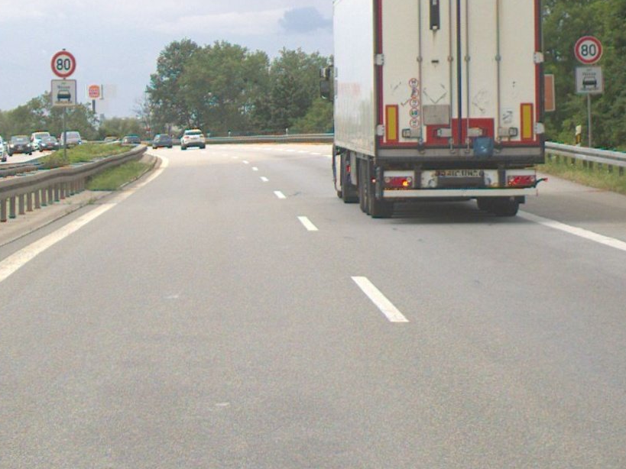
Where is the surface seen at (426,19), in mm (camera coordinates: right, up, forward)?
(1694, 3167, 38831)

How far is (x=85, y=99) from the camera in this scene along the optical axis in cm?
7186

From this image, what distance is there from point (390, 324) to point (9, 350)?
12.1ft

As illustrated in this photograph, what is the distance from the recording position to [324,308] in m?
21.8

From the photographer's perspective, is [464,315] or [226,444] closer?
[226,444]

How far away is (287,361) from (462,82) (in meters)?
22.3

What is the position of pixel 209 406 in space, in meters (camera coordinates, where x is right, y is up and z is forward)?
(-0.56, -0.93, 14.29)

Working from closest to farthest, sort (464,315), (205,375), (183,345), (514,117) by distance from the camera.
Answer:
(205,375), (183,345), (464,315), (514,117)

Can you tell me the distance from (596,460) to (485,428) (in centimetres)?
139

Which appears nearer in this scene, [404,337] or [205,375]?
[205,375]

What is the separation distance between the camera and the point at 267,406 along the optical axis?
562 inches

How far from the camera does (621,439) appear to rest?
12.9 m

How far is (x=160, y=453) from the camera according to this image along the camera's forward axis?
12.2 meters

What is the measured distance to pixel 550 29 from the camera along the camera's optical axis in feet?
128

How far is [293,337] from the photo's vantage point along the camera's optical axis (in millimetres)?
18912

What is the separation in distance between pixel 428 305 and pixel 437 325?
2.29 metres

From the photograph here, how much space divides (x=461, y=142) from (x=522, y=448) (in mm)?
26519

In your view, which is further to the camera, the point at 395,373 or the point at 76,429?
the point at 395,373

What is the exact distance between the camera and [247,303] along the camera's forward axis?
22.4 metres

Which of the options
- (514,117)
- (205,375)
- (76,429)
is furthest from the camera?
(514,117)

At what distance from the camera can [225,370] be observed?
16406 mm

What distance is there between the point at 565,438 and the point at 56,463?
8.57 feet

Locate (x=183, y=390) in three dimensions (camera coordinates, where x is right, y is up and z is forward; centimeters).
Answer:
(-74, -89, 1510)
